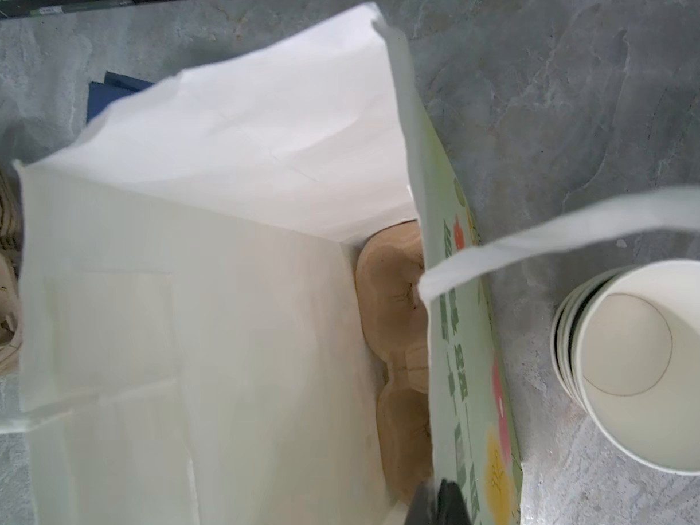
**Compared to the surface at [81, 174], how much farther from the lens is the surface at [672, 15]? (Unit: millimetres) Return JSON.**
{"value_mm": 161}

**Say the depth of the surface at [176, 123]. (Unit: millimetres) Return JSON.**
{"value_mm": 119}

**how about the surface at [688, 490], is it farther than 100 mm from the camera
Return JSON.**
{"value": true}

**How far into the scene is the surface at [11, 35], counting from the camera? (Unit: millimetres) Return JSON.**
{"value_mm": 587}

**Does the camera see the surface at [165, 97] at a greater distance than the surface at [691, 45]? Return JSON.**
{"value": false}

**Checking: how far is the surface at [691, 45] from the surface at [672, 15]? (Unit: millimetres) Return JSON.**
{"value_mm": 30}

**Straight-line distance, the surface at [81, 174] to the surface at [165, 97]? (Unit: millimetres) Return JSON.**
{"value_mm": 40}

